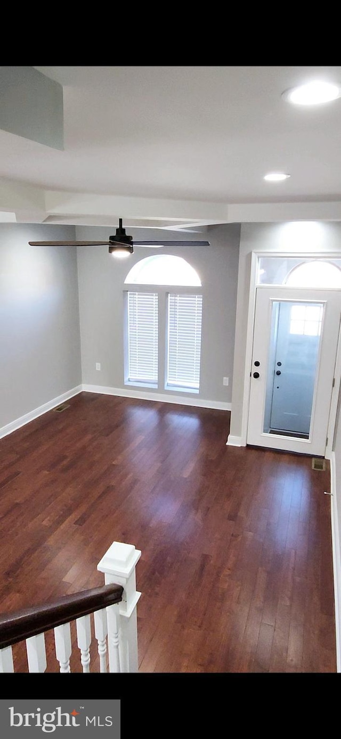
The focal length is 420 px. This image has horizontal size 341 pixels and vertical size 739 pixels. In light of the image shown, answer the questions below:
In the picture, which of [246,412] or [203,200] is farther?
[246,412]

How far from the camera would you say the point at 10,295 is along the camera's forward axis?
476 cm

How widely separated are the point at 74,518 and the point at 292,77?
336 cm

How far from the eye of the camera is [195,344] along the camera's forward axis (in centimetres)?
588

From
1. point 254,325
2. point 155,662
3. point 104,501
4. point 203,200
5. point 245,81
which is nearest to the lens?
point 245,81

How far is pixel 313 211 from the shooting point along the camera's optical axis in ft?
10.5

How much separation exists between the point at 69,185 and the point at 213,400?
12.7 feet

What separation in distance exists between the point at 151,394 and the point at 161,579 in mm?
3549

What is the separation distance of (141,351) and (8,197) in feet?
12.4

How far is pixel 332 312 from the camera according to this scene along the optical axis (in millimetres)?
4137

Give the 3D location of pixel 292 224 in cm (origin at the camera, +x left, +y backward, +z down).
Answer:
(-117, -400, -138)

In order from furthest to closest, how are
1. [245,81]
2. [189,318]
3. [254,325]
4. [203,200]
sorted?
[189,318], [254,325], [203,200], [245,81]

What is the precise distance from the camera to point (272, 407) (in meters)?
5.26

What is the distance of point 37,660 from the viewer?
124 cm

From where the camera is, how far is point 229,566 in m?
2.95

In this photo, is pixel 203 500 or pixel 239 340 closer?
pixel 203 500

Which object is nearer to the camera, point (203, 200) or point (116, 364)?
point (203, 200)

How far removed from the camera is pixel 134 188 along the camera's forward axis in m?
2.54

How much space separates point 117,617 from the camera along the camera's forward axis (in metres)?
1.46

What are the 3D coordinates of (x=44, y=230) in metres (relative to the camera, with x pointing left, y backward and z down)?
(1.56, -5.21, -1.72)

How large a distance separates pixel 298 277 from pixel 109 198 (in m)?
2.12

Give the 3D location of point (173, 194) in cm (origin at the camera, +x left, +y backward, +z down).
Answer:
(-2, -277, -115)

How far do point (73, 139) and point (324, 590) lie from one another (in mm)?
2928
